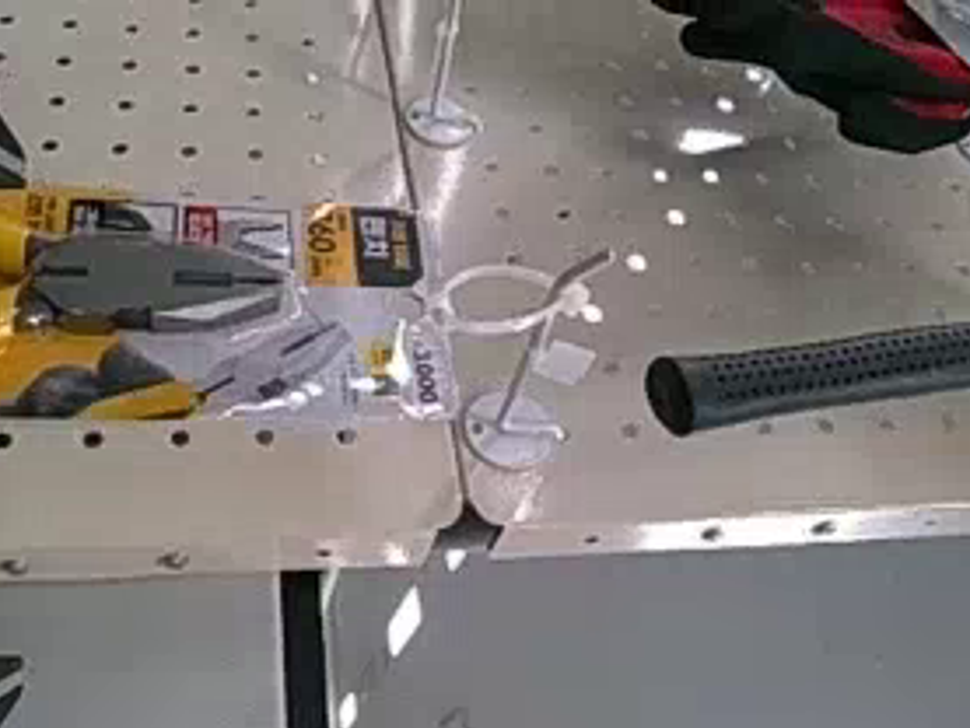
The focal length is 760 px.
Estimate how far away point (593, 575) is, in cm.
82.5
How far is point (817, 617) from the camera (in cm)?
84.5
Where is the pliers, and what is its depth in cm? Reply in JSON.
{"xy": [15, 299], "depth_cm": 17.7}
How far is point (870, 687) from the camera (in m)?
0.81
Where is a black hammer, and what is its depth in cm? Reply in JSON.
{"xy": [856, 369], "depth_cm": 22.0}
